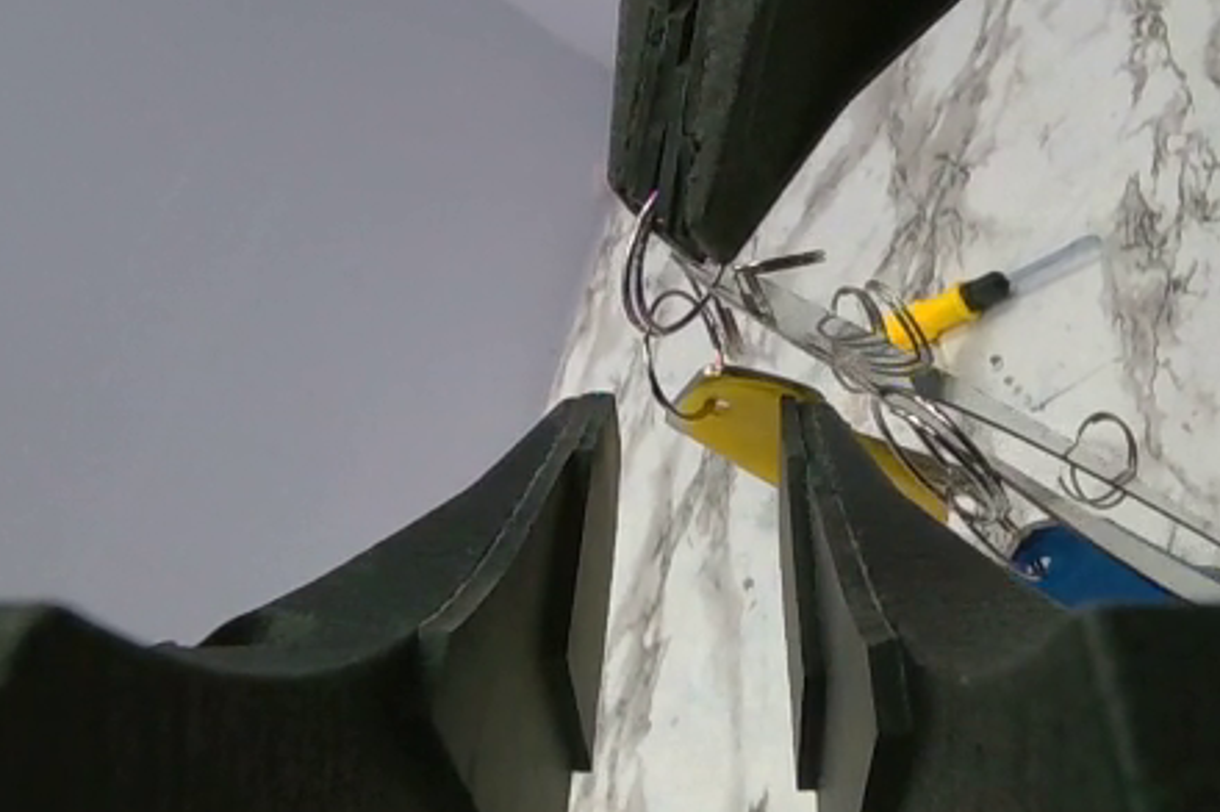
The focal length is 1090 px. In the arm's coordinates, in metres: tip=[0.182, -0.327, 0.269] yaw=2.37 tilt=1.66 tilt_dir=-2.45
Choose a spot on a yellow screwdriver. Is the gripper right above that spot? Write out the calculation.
Yellow screwdriver: at (974, 297)
Going straight down, the gripper lands at: (708, 434)
Error right in the image ≈ -0.088 m (as if seen from straight overhead; perspective puts the point's pixel right of the landing spot)
Error up in the image ≈ 0.261 m
Image right, in the arm's axes = (cos(yaw), sin(yaw)) = (cos(2.37), sin(2.37)) = (-0.717, 0.697)
Image up, in the arm's axes = (-sin(yaw), cos(yaw)) = (-0.697, -0.717)
Move = error right * image right + error up * image up = -0.088 * (-0.717, 0.697) + 0.261 * (-0.697, -0.717) = (-0.119, -0.248) m
New position = tip + move = (0.182, -0.327) + (-0.119, -0.248) = (0.063, -0.575) m
Length of the move = sqrt((-0.119)^2 + (-0.248)^2) = 0.275 m
Lined up (within 0.02 m)? 0.275 >= 0.02, so no
